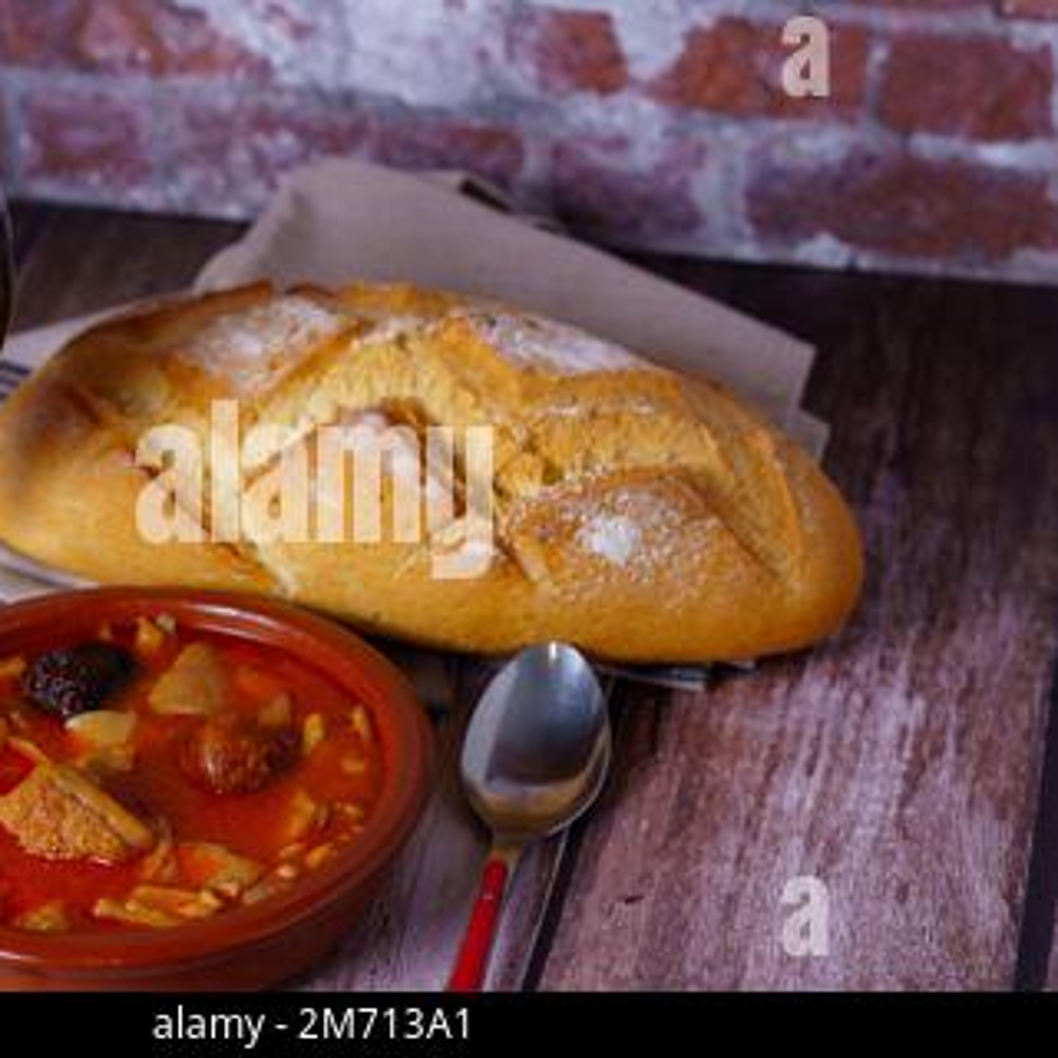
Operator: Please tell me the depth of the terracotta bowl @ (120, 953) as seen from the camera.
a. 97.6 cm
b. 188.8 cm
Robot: a.
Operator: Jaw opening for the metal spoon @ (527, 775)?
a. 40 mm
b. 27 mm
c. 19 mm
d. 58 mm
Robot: a.
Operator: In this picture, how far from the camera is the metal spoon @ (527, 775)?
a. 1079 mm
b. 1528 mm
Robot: a.
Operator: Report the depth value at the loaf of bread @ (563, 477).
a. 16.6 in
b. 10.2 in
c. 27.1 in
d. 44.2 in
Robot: d.
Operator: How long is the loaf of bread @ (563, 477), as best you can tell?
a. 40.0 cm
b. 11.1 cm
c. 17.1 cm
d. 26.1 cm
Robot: d.
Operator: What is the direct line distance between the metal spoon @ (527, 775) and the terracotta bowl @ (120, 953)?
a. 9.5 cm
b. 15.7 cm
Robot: b.
